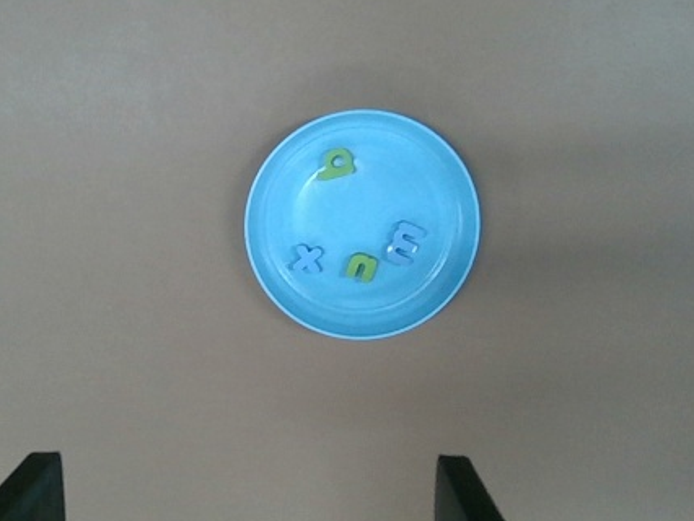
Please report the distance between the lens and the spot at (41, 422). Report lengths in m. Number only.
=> 0.598
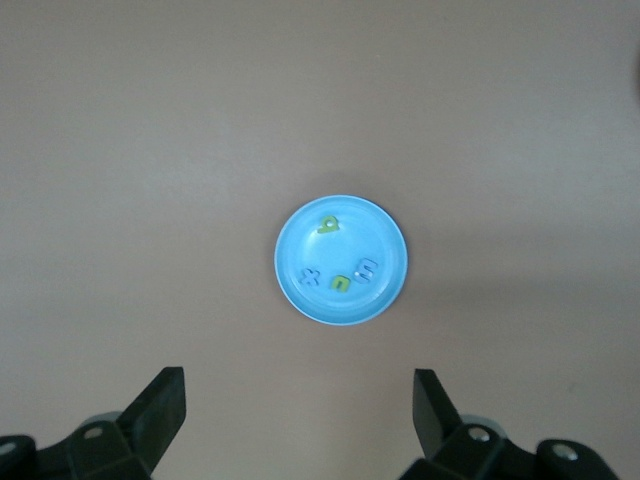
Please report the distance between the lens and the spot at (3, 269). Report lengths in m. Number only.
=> 0.640
